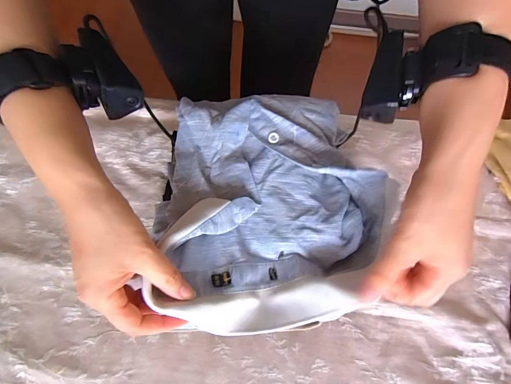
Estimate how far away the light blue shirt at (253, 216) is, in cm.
30.2
